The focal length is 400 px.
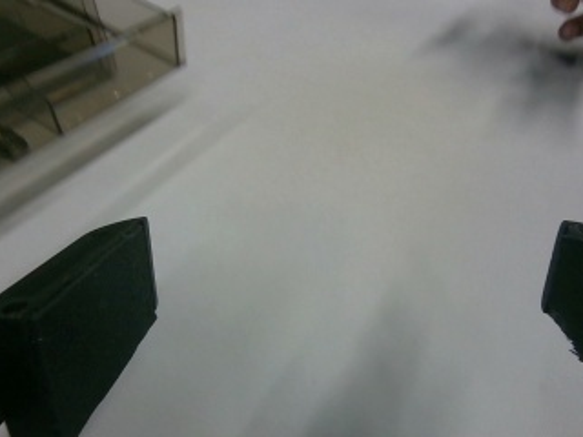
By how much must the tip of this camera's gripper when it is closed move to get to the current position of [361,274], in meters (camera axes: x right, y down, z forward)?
(0.017, 0.018, 0.070)

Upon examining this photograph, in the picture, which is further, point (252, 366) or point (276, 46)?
point (276, 46)

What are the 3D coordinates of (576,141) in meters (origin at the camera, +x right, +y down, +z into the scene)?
(0.202, -0.055, 0.268)

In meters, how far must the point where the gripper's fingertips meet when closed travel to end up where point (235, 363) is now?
0.07

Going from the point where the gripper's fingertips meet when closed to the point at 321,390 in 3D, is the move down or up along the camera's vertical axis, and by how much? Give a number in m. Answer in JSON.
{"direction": "down", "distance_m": 0.057}

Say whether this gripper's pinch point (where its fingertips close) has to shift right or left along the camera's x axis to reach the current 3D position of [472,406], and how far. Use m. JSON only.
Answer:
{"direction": "right", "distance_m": 0.055}

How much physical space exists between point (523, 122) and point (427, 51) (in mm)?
103

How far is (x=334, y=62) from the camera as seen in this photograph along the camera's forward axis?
30.0 centimetres

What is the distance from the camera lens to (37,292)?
2.38 inches

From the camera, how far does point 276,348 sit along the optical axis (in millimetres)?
157

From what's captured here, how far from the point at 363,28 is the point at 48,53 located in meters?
0.24

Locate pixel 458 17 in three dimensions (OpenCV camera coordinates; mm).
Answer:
(164, -198, 378)

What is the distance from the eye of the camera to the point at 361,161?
0.761ft

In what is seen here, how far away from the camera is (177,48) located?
0.21 meters

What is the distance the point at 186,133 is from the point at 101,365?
0.593 ft

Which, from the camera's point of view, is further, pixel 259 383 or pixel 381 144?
pixel 381 144

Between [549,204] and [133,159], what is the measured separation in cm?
23.7

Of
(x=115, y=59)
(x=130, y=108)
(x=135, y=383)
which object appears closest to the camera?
(x=135, y=383)

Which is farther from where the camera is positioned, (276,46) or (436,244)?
(276,46)

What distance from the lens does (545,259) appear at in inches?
7.77

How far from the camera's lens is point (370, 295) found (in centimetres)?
17.6

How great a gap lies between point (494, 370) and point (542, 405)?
0.068 feet

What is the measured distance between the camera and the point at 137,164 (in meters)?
0.21

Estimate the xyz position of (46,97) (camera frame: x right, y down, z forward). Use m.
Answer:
(-0.095, -0.047, 0.157)

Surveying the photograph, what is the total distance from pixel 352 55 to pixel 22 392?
30.8cm

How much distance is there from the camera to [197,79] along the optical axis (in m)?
0.27

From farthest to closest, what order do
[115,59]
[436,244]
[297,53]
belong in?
[297,53] → [436,244] → [115,59]
